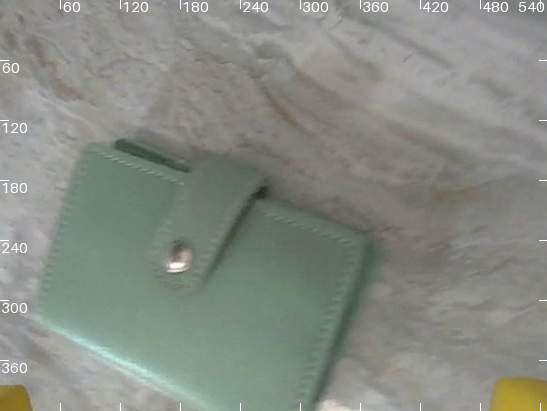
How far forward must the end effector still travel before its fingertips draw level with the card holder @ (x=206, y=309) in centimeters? Approx. 7 centimetres.
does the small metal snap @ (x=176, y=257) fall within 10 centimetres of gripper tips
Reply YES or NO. YES
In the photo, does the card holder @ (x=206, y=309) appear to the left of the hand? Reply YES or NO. YES
